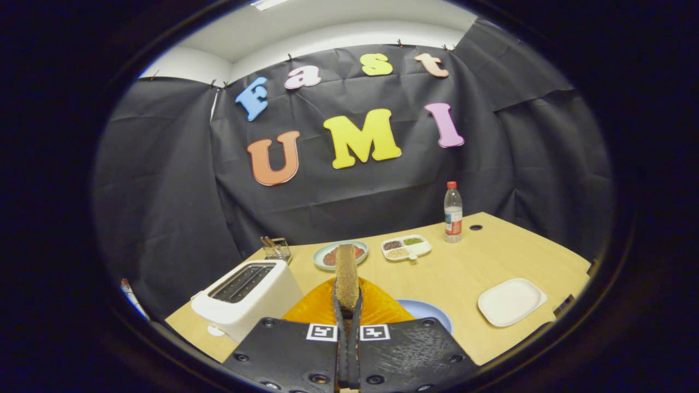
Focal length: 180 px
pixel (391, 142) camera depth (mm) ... 873
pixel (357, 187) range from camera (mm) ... 896
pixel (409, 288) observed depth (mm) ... 355
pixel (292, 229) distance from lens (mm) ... 911
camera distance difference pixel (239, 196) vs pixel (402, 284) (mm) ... 482
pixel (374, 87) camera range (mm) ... 833
